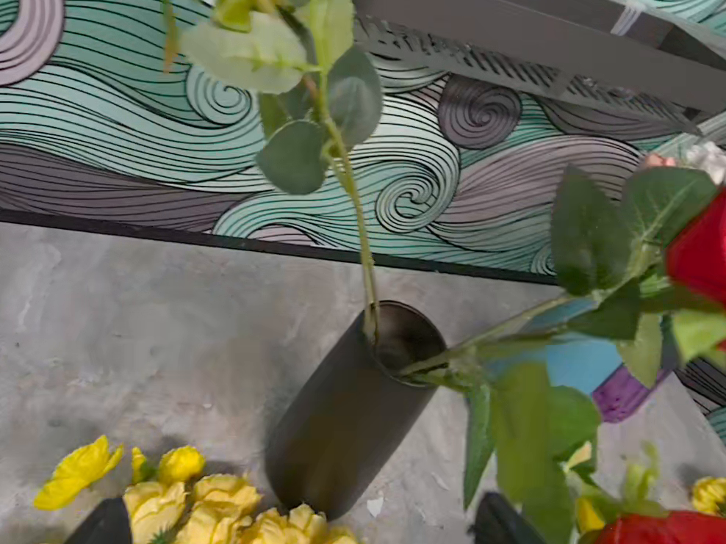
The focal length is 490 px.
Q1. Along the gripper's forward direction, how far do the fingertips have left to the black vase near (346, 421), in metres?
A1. Approx. 0.210 m.

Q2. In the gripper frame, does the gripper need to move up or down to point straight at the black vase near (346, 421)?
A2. The gripper should go down.

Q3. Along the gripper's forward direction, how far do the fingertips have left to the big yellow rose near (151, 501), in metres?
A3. Approx. 0.190 m.

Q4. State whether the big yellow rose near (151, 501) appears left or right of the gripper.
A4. Pretty sure it's left.

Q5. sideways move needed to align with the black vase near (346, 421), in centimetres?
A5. That's 3.4 cm right.

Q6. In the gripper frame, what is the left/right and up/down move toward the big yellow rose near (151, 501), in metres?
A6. It's 0.116 m left and 0.259 m down.

